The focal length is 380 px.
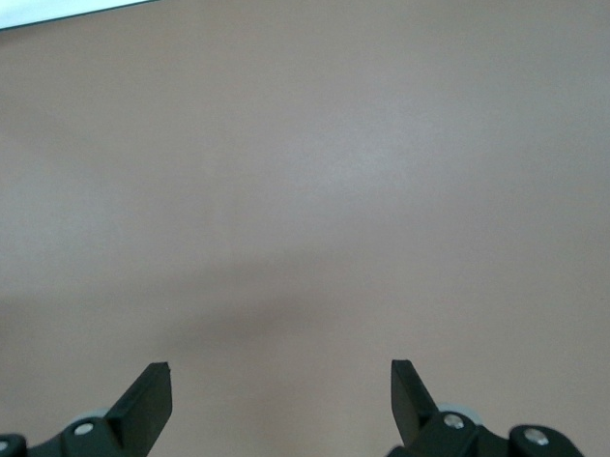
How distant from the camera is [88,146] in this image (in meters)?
0.637

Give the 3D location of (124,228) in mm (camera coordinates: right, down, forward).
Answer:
(-313, 0, 645)

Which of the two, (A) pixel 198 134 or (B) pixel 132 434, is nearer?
(B) pixel 132 434

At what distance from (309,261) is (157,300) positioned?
0.909 feet

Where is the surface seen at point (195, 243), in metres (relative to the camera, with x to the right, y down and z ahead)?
(-0.188, 0.027, 0.643)

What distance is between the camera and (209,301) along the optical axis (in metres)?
0.649

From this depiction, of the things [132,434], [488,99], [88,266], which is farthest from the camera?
[88,266]

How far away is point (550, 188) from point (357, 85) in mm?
362

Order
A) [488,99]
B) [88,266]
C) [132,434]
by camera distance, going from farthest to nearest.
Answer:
[88,266] → [488,99] → [132,434]

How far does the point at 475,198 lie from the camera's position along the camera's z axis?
61.8 cm

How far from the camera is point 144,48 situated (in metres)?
0.620

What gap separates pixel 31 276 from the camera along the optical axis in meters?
0.658

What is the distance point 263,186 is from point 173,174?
0.155 metres

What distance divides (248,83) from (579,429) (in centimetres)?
82.0

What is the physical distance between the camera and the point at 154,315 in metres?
0.655

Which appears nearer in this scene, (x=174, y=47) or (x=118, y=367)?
(x=174, y=47)

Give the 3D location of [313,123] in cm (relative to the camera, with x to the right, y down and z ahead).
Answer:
(1.4, -17.4, 61.9)

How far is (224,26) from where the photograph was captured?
24.10 inches

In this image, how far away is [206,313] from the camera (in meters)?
0.651

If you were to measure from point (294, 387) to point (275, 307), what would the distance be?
148 millimetres

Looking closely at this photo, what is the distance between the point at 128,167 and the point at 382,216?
44.0cm

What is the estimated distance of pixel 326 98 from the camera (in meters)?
0.615

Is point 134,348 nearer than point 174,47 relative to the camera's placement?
No
